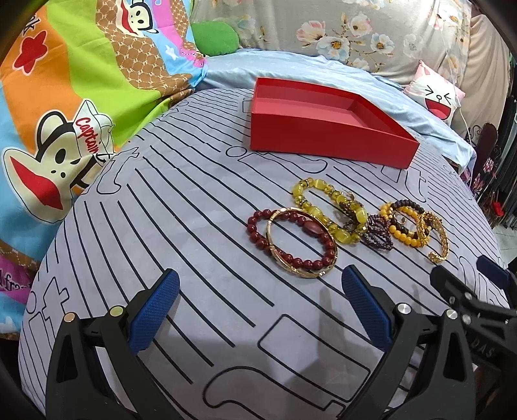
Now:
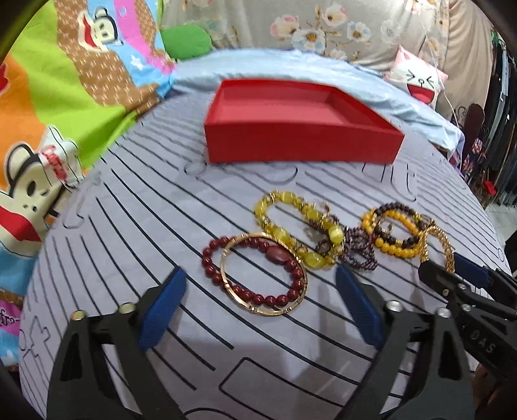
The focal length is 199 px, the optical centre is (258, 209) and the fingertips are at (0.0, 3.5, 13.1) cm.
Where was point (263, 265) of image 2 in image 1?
[300, 236]
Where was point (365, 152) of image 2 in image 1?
[384, 155]
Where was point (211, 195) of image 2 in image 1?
[253, 176]
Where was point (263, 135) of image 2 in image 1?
[301, 129]
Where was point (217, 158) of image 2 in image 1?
[258, 145]
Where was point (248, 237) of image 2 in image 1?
[288, 212]
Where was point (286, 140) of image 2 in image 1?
[319, 136]
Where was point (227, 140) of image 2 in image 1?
[269, 130]
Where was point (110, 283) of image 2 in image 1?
[150, 245]
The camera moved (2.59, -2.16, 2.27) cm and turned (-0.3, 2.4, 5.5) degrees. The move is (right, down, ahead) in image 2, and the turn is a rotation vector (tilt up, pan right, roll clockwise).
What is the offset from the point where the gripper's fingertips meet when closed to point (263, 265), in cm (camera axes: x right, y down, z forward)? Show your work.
Same point in image 1: (300, 236)
Lens distortion: small
Without the rotation = (300, 236) rotated by (0.3, -2.4, -5.5) degrees = (294, 231)
Disparity in y = 231 - 265 = -34 px
Pixels from centre = 231 - 209 = 22 px
Depth = (focal length × move down - pixels from centre × move ahead) / disparity = (199 × (-2.16) - 22 × 2.27) / (-34) = (-429.84 - 49.94) / (-34) = -479.78 / (-34) = 14.1 cm
Right of the camera = (x - centre x) × depth / focal length = (263 - 258) × 14.1 / 199 = 0.4 cm
Down from the camera = (y - centre y) × depth / focal length = (265 - 209) × 14.1 / 199 = 4.0 cm
From the fingertips = (right, down, depth) - fingertips = (0.4, 4.0, 14.1) - (0.0, 3.5, 13.1) = (0.4, 0.5, 1.0) cm
Would closing now pinch that exact spot? maybe
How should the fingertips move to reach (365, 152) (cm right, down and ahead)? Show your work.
Same point in image 1: (384, 155)
Lens distortion: too large to triangulate
Depth ≈ 20.9 cm
Right of the camera ≈ 12.9 cm
Down from the camera ≈ -7.0 cm
From the fingertips = (right, down, depth) - fingertips = (12.9, -7.0, 20.9) - (0.0, 3.5, 13.1) = (12.9, -10.5, 7.8) cm
Would closing now pinch that exact spot? no
